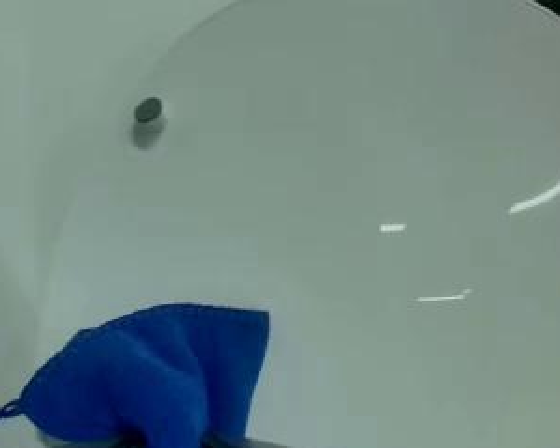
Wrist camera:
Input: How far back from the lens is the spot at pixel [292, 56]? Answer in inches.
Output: ~5.9in
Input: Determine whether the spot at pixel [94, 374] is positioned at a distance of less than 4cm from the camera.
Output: no
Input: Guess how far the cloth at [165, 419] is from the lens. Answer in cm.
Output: ~7.8cm
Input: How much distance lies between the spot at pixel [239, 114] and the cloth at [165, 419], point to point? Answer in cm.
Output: ~14.0cm
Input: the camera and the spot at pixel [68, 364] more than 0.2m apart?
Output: no
